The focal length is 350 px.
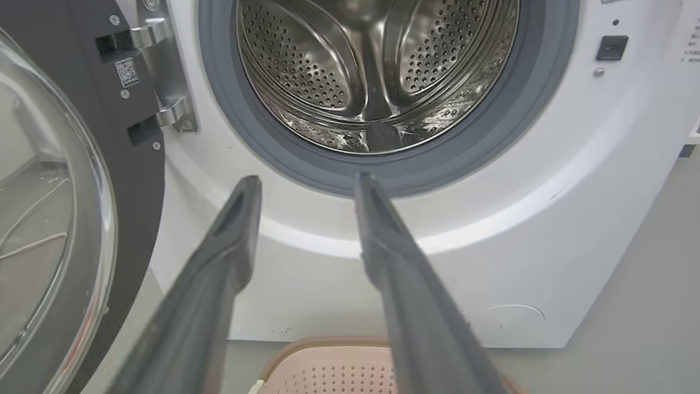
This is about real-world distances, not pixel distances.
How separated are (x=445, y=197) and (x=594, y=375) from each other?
41.0cm

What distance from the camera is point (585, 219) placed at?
0.422 metres

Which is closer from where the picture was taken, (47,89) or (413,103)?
(47,89)

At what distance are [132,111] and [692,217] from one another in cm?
115.2

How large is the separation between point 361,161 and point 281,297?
0.749 feet

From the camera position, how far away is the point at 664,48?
1.009ft

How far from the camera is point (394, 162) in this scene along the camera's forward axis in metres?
0.450

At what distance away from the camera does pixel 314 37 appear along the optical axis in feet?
2.198

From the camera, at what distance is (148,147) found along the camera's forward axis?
30.4 cm

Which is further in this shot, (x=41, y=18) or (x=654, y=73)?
(x=654, y=73)

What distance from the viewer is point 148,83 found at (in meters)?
0.286

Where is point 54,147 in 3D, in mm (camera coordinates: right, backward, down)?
(-182, -195, -30)

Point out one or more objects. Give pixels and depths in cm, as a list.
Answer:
- drum (374,38): 67.4 cm

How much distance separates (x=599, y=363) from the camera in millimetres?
601

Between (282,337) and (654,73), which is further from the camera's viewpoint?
(282,337)

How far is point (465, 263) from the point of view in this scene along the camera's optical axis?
46.7 centimetres

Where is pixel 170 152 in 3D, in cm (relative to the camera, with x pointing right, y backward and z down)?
(-19.9, -36.9, -4.8)

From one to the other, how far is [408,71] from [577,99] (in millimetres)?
413
